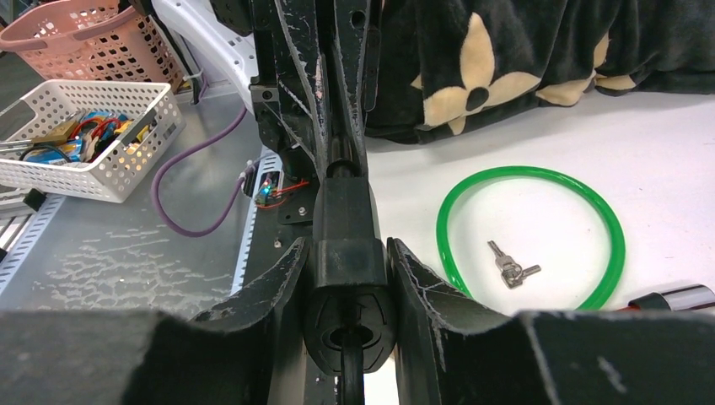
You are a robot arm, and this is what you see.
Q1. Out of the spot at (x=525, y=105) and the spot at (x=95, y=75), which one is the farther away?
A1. The spot at (x=95, y=75)

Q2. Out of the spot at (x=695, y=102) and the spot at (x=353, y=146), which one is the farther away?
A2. The spot at (x=695, y=102)

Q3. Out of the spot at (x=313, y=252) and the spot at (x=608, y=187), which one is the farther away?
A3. The spot at (x=608, y=187)

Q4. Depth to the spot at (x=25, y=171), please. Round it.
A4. 54 cm

